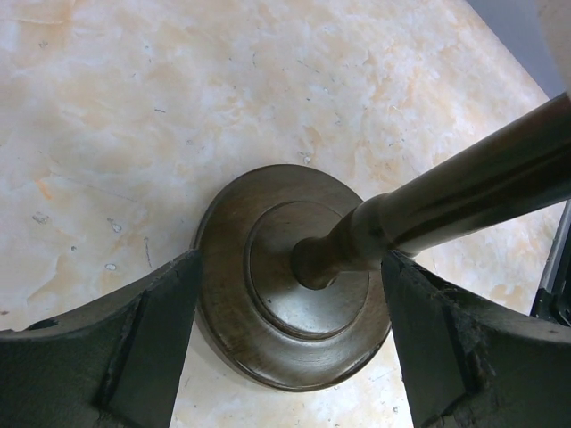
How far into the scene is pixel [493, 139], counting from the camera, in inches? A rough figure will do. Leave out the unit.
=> 4
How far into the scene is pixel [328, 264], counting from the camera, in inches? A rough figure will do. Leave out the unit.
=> 8
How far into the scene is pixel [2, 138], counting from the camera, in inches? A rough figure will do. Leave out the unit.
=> 8
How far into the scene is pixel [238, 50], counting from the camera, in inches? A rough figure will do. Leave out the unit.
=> 12
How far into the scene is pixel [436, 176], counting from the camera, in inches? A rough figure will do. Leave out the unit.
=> 5
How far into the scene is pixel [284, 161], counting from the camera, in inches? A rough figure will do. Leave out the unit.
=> 11
